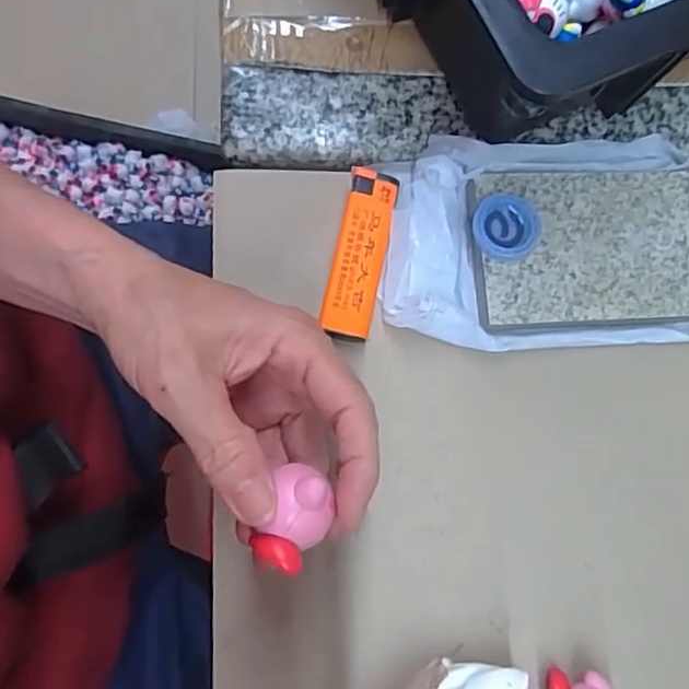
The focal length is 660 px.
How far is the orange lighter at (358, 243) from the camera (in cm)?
30.7
